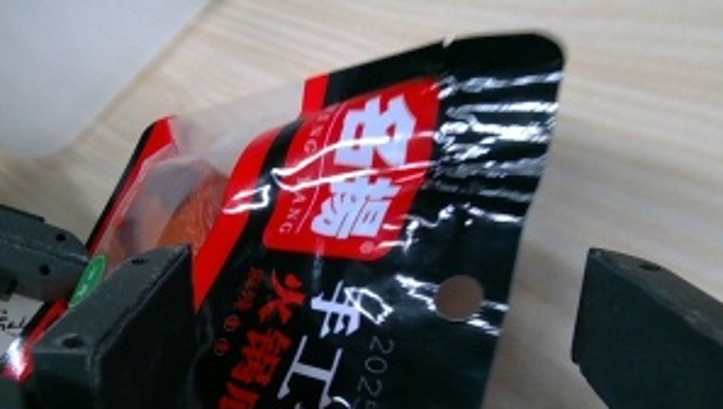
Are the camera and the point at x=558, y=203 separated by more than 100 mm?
Yes
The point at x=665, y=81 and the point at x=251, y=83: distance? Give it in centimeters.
I'd say 13.9 cm.
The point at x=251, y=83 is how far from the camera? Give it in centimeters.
The depth is 20.6 cm.
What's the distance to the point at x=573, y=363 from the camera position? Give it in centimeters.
Close to 12.2 cm.
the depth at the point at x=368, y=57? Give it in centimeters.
It's about 19.7 cm away.
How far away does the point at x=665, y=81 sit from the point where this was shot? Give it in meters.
I'd say 0.158 m.
